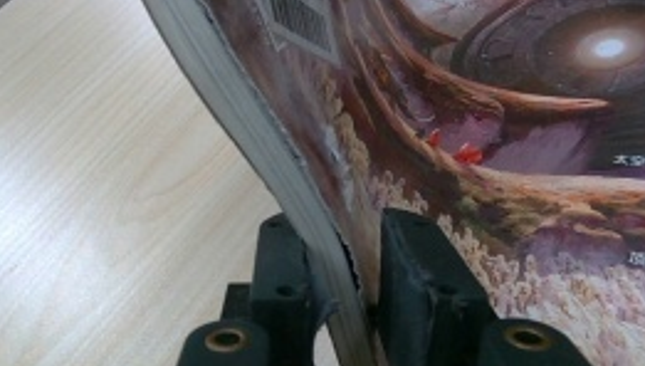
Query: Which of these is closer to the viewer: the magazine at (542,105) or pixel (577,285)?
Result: pixel (577,285)
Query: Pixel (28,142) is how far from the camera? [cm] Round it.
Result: 30 cm
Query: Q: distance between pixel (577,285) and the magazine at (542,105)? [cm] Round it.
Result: 8 cm
